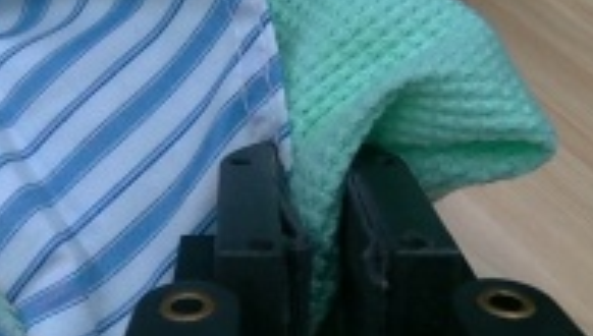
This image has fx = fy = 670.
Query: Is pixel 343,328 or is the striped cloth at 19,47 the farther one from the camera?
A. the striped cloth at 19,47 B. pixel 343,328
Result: A
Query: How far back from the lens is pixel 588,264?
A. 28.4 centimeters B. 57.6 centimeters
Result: A
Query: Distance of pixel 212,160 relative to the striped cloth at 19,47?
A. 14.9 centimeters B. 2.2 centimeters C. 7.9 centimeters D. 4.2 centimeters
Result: D
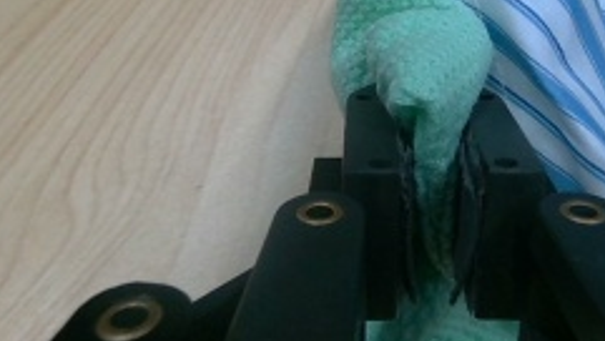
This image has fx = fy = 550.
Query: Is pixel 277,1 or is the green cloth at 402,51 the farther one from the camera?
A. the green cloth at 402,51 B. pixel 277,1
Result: B
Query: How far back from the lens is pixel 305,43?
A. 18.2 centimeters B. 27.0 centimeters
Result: A
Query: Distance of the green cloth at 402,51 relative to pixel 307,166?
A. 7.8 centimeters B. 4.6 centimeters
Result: A
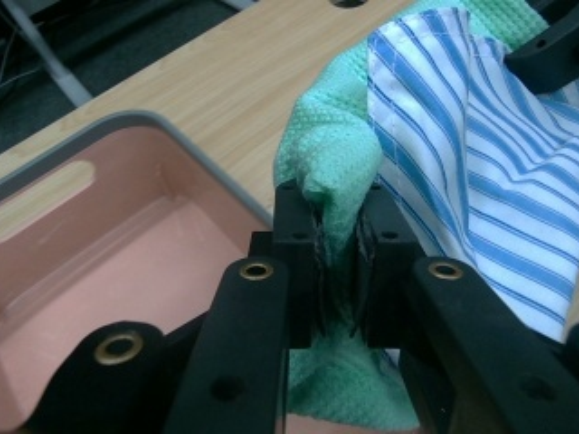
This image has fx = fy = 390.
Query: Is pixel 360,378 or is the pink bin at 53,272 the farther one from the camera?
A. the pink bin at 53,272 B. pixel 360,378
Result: A
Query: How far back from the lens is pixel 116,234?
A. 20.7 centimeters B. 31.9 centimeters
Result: B
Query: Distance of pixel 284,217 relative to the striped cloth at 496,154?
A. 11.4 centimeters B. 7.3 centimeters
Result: B
